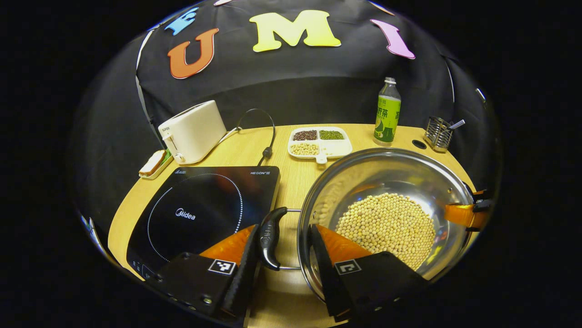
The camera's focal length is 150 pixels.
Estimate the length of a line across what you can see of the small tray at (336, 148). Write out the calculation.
True size ≈ 14.9 cm
Opposite edges: (288, 145), (351, 145)
Size in the image = 351 - 288 = 63 px
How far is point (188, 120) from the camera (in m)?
0.297
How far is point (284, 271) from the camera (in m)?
0.131
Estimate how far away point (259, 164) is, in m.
0.300
